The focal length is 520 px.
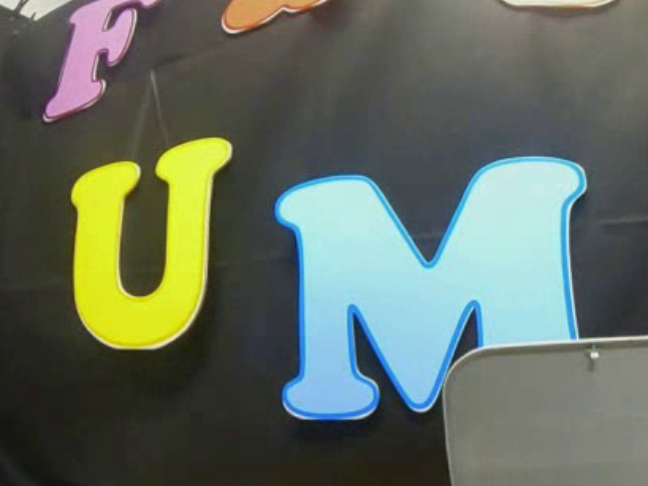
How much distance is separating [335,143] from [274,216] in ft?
0.40

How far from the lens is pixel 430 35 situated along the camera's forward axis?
60.2cm

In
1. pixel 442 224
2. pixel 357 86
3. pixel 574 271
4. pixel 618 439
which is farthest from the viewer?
pixel 357 86

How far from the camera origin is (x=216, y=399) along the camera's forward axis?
62.0 centimetres

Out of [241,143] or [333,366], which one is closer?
[333,366]

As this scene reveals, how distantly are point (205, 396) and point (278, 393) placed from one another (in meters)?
0.11

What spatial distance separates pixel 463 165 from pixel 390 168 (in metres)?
0.08

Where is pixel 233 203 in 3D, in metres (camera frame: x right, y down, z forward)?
(-0.119, -0.059, 0.647)

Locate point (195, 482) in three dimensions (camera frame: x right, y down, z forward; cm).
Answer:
(-20.7, 35.9, 62.8)

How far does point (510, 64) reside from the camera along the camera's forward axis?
1.811 ft

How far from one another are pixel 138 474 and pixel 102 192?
1.533ft

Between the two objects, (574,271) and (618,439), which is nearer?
(618,439)

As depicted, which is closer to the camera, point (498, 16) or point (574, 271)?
point (574, 271)

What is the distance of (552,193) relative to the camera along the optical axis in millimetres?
495

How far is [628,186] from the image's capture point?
472 millimetres

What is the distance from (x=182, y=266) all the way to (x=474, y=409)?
46.4cm

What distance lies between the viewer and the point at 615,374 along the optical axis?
25.2 cm

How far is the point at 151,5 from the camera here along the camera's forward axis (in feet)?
2.73

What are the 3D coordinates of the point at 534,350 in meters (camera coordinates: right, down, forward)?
(0.122, 0.071, 0.271)

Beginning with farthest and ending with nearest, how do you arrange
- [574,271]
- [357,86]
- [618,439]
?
[357,86]
[574,271]
[618,439]

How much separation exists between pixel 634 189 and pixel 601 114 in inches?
4.29

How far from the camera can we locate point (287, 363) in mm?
585

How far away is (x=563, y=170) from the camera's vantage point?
19.55 inches
